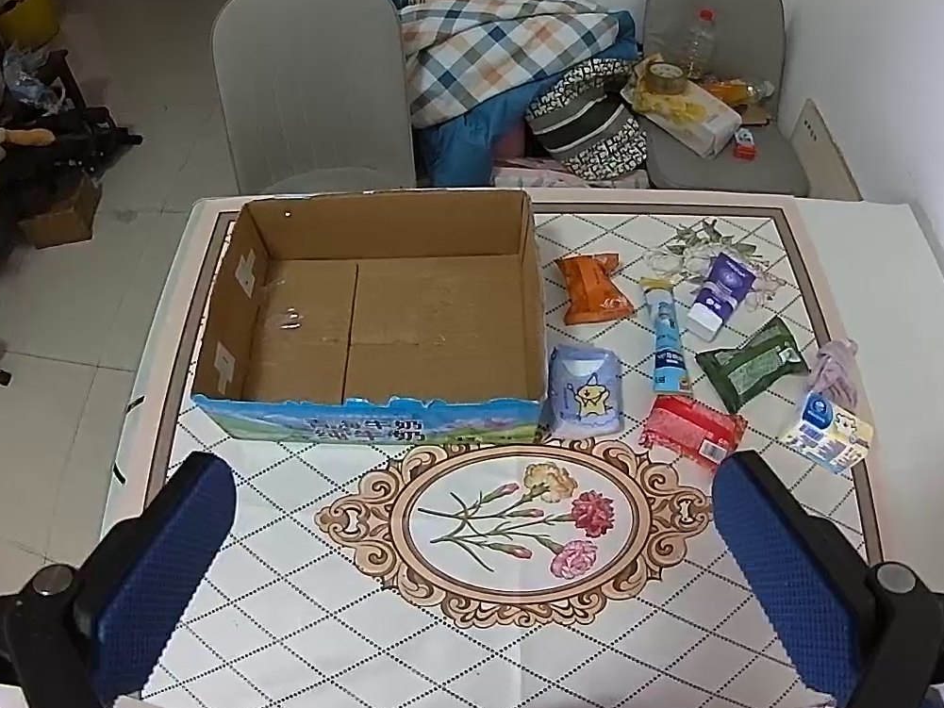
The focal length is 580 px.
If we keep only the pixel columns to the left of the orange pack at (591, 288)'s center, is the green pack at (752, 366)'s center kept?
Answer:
no
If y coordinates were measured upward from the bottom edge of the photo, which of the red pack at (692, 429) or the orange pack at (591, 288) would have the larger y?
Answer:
the orange pack
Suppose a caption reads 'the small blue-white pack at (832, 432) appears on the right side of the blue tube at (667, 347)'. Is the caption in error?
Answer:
no
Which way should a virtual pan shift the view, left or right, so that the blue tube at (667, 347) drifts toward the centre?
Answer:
right
